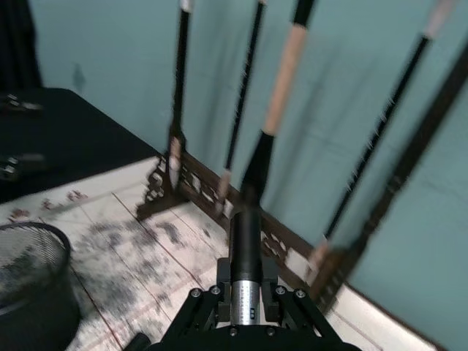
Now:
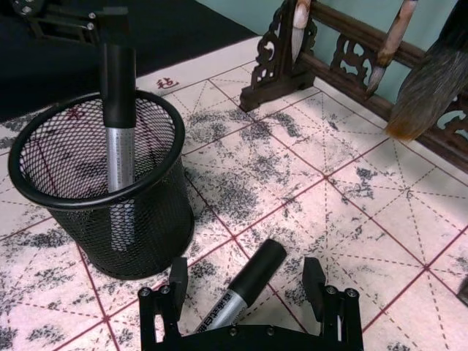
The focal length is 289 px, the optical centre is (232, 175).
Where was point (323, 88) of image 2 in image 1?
hidden
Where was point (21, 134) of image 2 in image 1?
out of view
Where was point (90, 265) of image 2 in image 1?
out of view
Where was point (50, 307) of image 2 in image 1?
out of view
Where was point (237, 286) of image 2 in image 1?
out of view
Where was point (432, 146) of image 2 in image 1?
hidden
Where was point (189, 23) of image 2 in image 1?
[104, 141]
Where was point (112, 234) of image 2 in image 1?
out of view
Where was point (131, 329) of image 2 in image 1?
out of view
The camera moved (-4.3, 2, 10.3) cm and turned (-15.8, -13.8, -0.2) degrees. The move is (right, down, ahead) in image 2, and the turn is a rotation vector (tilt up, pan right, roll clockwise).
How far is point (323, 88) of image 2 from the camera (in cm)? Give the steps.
In image 1: hidden, so can't triangulate
Depth: about 34.2 cm
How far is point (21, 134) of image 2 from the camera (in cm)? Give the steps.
In image 1: out of view, so can't triangulate
Depth: about 14.9 cm
